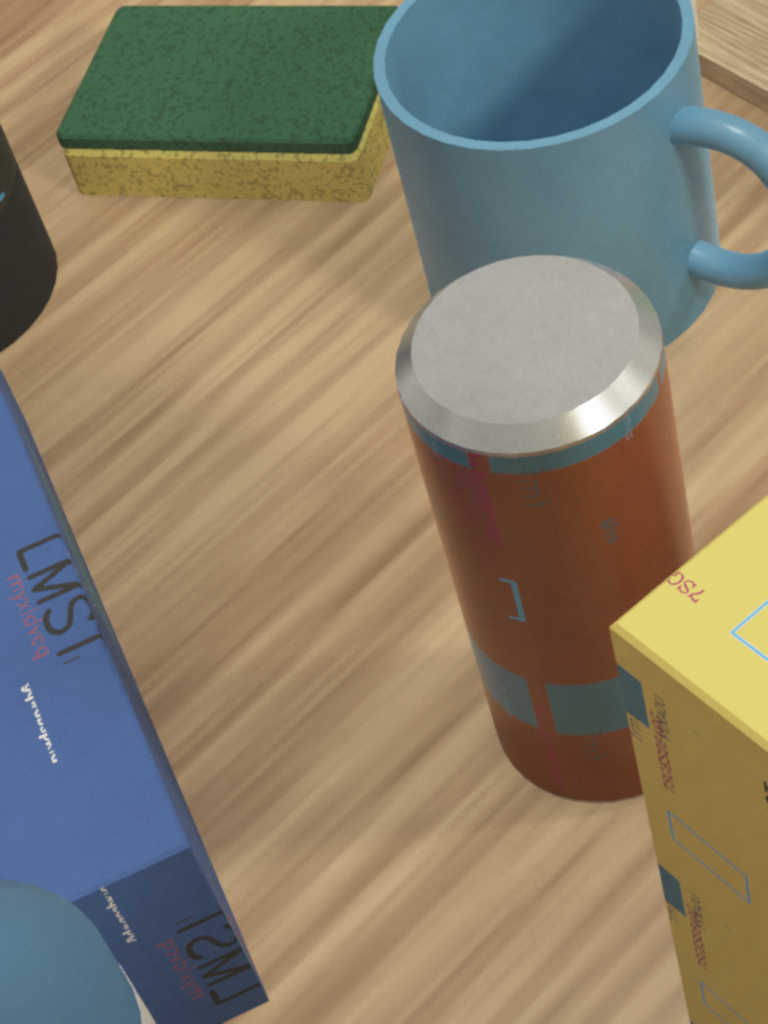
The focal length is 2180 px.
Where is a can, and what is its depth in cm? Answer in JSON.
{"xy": [549, 496], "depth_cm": 42.2}
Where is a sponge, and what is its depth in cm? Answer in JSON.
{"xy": [231, 104], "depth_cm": 66.2}
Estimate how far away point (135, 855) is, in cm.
44.5
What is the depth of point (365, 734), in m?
0.538
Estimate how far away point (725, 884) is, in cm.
30.5
